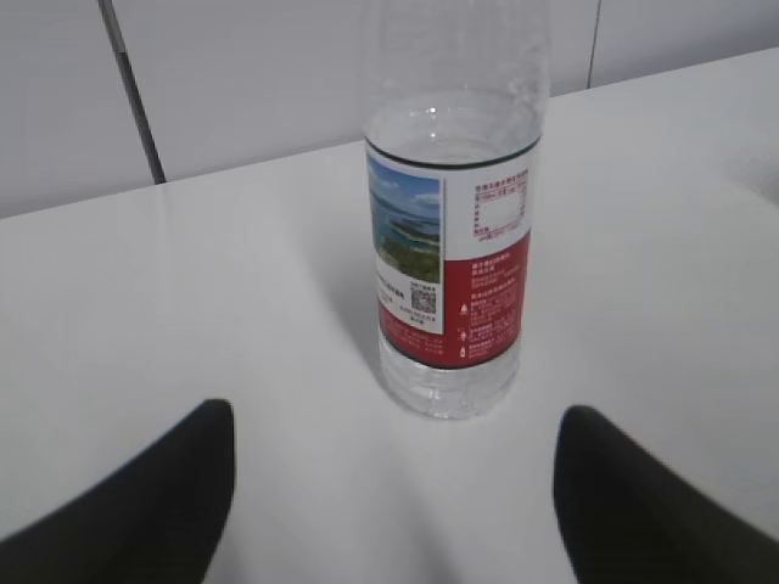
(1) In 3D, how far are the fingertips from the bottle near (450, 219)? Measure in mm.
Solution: 90mm.
